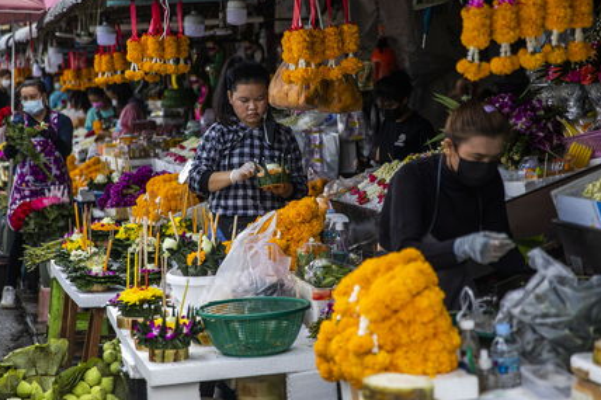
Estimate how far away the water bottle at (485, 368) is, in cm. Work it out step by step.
Edges: (483, 348), (488, 391)
Real size ~ 13.1 cm
Apparent size = sqrt((488 - 483)**2 + (391 - 348)**2) = 43 px
Focal length ~ 980 px
Distance from the camera = focal length * real size / apparent size = 980 * 13.1 / 43 = 298.6 cm
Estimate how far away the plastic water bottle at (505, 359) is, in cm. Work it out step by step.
Edges: (499, 322), (510, 387)
Real size ~ 20.6 cm
Apparent size = sqrt((510 - 499)**2 + (387 - 322)**2) = 66 px
Distance from the camera = focal length * real size / apparent size = 980 * 20.6 / 66 = 305.9 cm
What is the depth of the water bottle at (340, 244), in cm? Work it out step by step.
Edges: (339, 220), (339, 261)
Real size ~ 21.7 cm
Apparent size = 261 - 220 = 41 px
Distance from the camera = focal length * real size / apparent size = 980 * 21.7 / 41 = 518.7 cm
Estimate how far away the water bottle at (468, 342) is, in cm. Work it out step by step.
Edges: (467, 317), (471, 373)
Real size ~ 17.5 cm
Apparent size = sqrt((471 - 467)**2 + (373 - 317)**2) = 56 px
Distance from the camera = focal length * real size / apparent size = 980 * 17.5 / 56 = 306.2 cm
